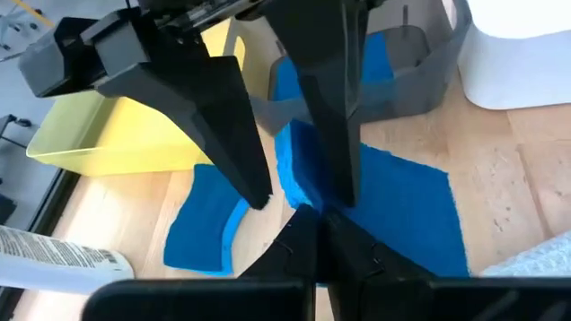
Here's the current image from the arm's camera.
**Question:** Estimate the camera's range to the surface at (57, 85). Use m.
**Answer:** 0.110 metres

**Question:** does the surface at (433, 124) exceed 0.4 metres in distance from the camera
**Answer:** no

**Question:** Which is closest to the camera between the surface at (192, 169) and the surface at (48, 276)?
**Answer:** the surface at (48, 276)

